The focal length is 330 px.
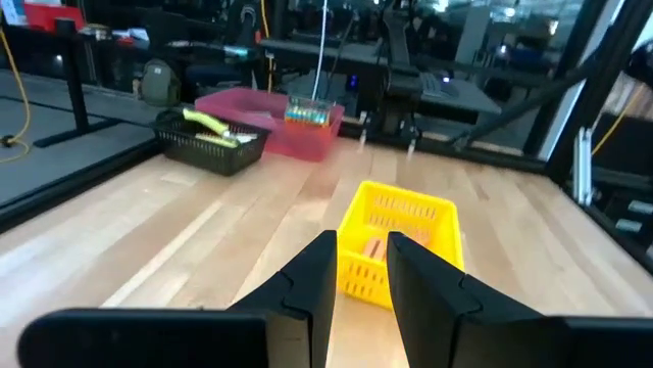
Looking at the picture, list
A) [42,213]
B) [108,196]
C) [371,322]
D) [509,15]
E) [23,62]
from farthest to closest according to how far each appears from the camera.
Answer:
[23,62] → [509,15] → [108,196] → [42,213] → [371,322]

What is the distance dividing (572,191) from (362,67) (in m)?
0.665

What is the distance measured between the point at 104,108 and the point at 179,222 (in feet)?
11.994

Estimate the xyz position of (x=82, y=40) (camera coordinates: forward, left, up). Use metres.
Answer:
(2.052, 1.554, 0.922)

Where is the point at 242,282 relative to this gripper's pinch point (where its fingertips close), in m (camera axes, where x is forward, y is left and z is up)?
(0.200, 0.092, -0.070)

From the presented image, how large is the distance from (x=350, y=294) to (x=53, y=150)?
112.69 inches

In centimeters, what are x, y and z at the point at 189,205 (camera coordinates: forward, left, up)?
(41.2, 17.6, -2.3)

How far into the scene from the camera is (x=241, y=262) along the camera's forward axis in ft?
1.095

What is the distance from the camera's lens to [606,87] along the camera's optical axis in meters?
0.608

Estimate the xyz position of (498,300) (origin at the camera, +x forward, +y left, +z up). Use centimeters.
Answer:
(6.3, -3.2, -2.1)

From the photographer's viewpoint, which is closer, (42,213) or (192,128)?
(42,213)

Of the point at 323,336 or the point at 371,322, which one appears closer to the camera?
the point at 323,336

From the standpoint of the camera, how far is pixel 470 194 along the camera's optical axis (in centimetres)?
56.6

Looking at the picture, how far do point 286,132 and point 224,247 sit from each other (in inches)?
10.96

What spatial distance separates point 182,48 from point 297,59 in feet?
4.048

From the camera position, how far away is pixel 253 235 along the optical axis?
37.7 cm

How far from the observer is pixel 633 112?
257.4cm

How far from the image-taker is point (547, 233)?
18.95 inches

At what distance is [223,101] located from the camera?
68.9 cm

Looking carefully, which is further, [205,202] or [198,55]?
[198,55]

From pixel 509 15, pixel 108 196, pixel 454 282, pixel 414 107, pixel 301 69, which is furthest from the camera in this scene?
pixel 509 15

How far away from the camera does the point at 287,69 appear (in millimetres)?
1172

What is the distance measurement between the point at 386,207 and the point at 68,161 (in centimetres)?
260.4

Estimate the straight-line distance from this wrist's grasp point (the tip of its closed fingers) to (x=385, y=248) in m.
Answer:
0.269

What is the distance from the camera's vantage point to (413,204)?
1.316 ft

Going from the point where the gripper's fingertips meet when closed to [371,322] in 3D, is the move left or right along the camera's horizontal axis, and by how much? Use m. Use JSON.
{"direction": "right", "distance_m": 0.027}

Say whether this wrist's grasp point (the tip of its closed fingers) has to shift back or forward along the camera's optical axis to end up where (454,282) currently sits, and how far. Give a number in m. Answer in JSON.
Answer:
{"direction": "back", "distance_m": 0.040}
